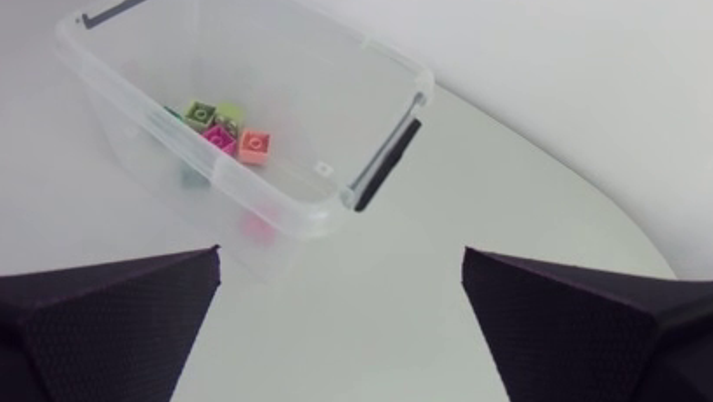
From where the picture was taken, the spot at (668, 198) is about 52.7 centimeters away.
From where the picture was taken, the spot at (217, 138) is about 41.0 centimeters away.
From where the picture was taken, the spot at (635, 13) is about 38.6 centimeters away.
